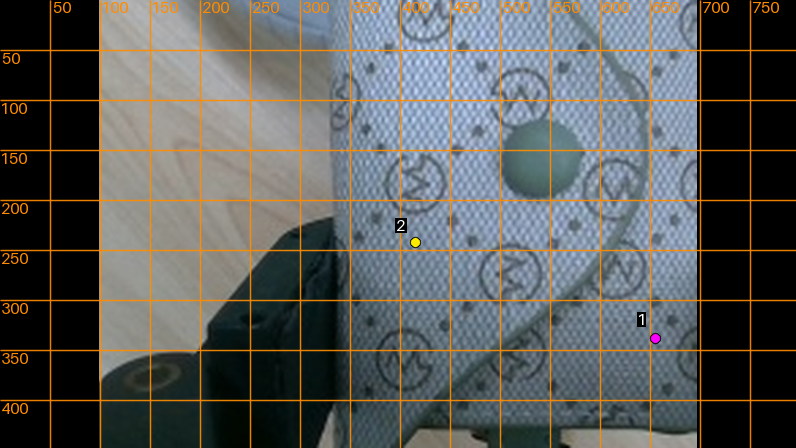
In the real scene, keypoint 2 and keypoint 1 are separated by 3.4cm, point to point.
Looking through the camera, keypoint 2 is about 7.8cm away.
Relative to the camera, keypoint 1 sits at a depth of 7.6cm.
